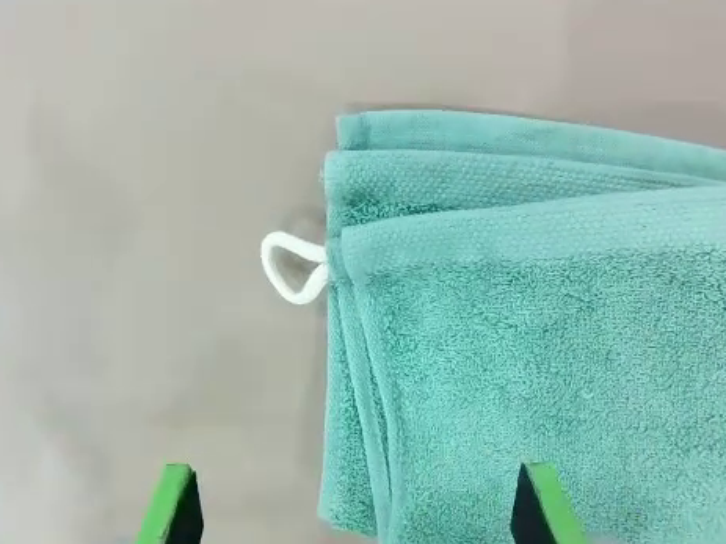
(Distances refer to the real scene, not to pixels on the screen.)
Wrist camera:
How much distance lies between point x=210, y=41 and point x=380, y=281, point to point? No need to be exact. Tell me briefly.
They're about 12 cm apart.

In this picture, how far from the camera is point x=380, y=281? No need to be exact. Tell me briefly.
Roughly 20 cm from the viewpoint.

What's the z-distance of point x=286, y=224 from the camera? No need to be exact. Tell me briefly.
22 cm.

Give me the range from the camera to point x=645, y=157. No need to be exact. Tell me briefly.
The camera is 17 cm from point x=645, y=157.

